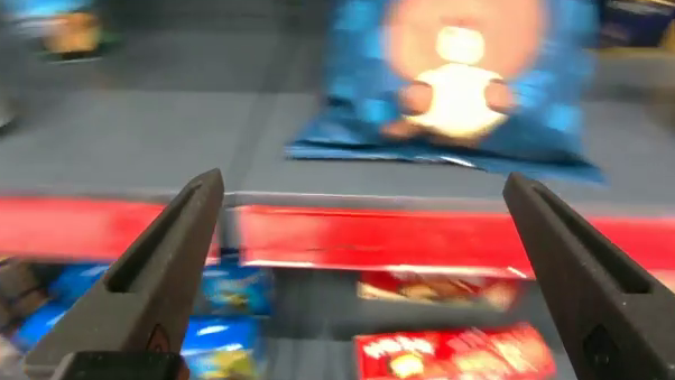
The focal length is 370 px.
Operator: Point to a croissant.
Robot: Not in frame
Operator: Along the viewing direction, how far away is the blue chip bag near 460,87 in millimetres?
Robot: 222 mm
Operator: Range to the point at 414,196 in millimetres?
Robot: 233 mm
